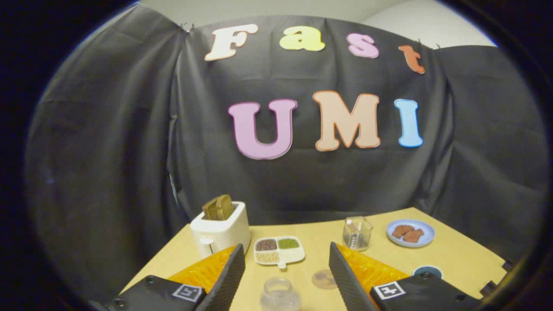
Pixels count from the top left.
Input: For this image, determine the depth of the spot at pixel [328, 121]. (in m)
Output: Roughly 0.774 meters from the viewpoint.
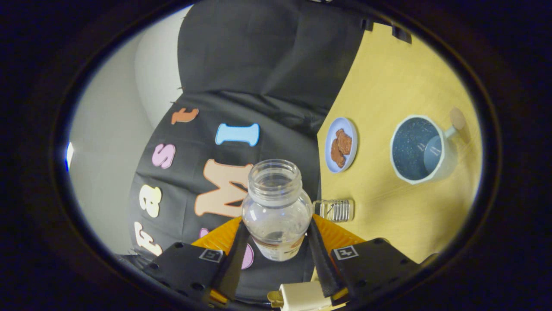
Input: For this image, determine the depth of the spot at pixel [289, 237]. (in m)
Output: Roughly 0.104 meters from the viewpoint.
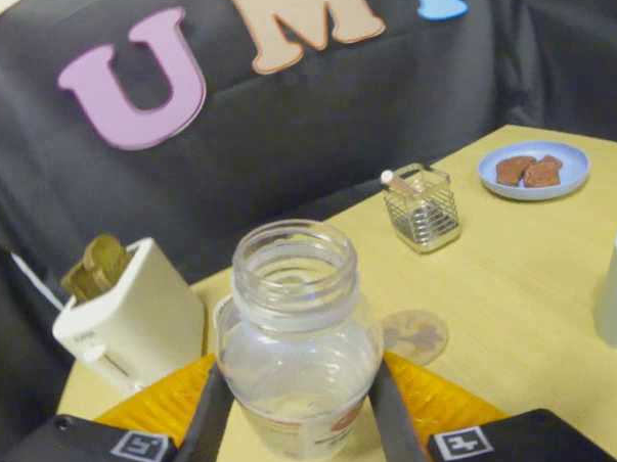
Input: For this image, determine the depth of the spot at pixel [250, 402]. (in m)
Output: Roughly 0.106 meters from the viewpoint.
